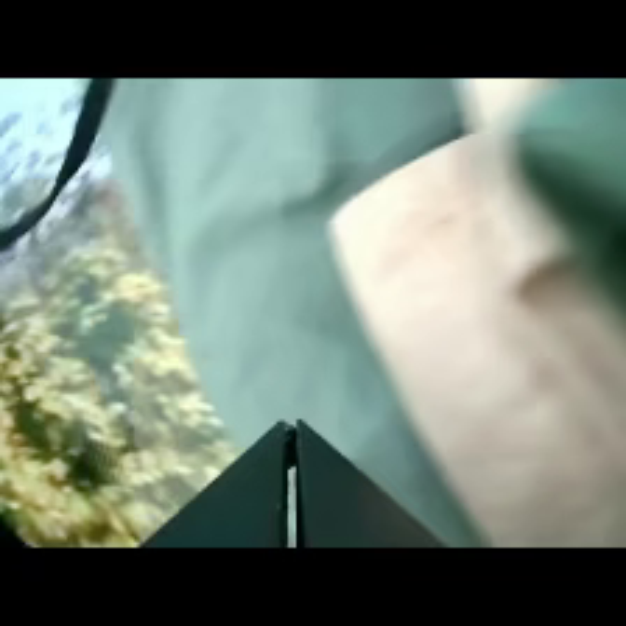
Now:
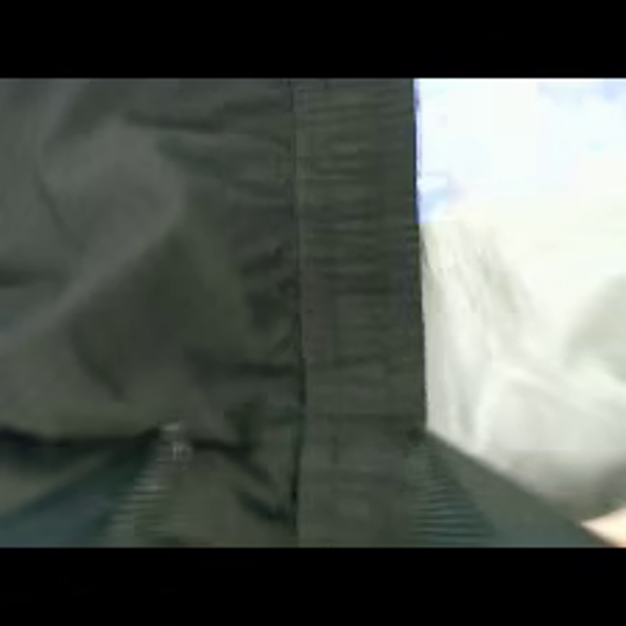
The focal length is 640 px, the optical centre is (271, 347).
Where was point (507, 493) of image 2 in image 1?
on the gripper
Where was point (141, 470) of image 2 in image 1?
on the gripper
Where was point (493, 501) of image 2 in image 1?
on the gripper
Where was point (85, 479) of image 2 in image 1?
on the gripper
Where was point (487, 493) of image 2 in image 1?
on the gripper
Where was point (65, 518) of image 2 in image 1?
on the gripper
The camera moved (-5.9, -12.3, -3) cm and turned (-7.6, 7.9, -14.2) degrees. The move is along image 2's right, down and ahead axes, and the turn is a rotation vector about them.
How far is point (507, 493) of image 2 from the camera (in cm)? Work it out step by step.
In image 1: it moves with the camera, so can't triangulate
Depth ≈ 12.5 cm
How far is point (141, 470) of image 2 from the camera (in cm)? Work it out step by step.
In image 1: it moves with the camera, so can't triangulate
Depth ≈ 13.1 cm
